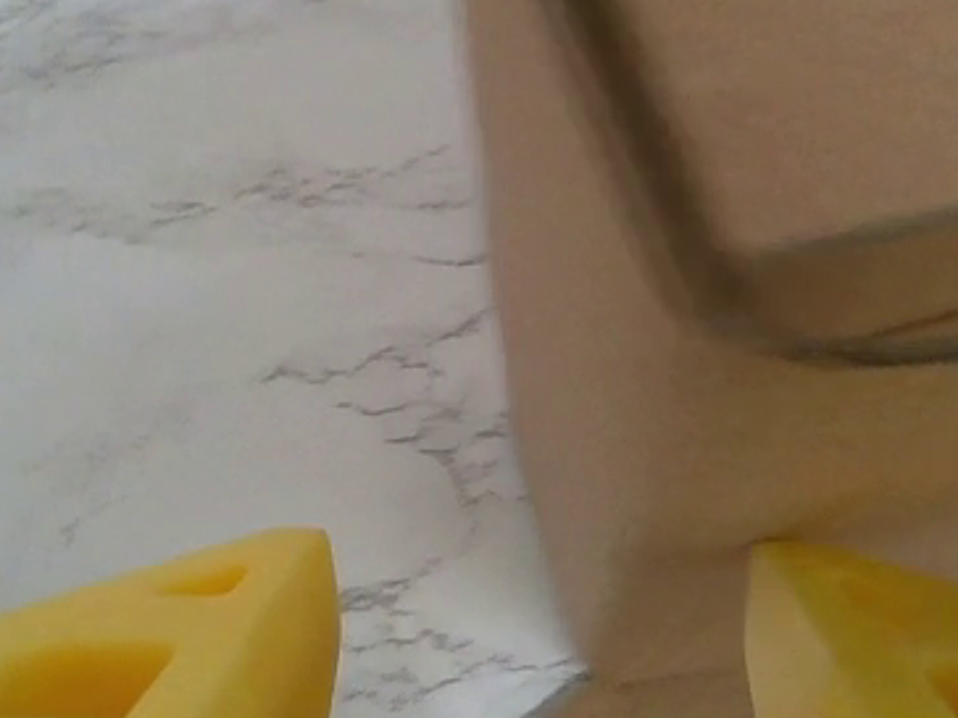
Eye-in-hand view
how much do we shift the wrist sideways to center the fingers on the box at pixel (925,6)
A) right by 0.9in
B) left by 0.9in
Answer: A
